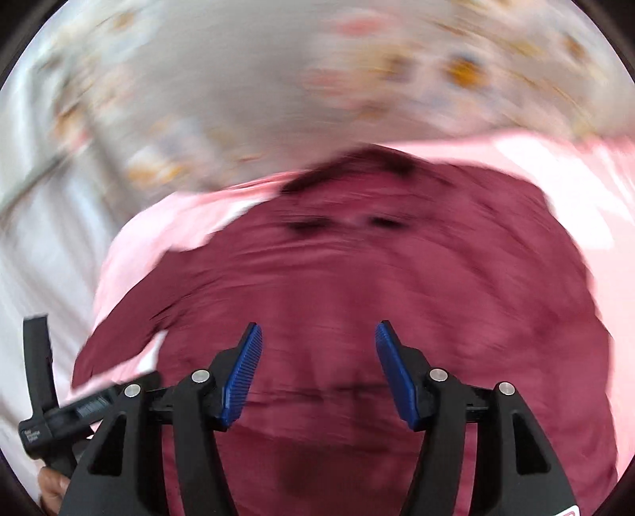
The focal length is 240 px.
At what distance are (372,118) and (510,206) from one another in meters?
0.28

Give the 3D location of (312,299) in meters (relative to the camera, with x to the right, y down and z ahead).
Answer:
(-0.006, 0.028, 0.208)

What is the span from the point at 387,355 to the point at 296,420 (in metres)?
0.10

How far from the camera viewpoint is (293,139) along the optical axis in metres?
0.43

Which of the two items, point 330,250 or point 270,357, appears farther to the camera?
point 330,250

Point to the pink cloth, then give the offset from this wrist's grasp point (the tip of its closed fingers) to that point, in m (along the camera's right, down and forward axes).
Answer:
[158,223], offset (-0.391, -0.142, 0.369)

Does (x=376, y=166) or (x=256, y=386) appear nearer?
(x=256, y=386)

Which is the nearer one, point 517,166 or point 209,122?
point 517,166

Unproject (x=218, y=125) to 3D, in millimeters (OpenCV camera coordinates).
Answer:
(-203, -285, 405)

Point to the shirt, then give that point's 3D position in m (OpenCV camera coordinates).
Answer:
(357, 277), at (0.033, 0.009, 0.205)

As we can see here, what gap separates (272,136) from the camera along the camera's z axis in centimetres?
42.9

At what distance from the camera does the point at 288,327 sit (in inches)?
7.84

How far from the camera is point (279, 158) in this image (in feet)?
1.57

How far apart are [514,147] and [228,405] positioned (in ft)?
1.96

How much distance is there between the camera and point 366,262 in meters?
0.21

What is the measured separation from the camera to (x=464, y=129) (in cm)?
37.0

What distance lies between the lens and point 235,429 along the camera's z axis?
0.16m

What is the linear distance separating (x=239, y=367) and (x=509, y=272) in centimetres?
24.4

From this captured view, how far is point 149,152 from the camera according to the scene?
0.44 meters
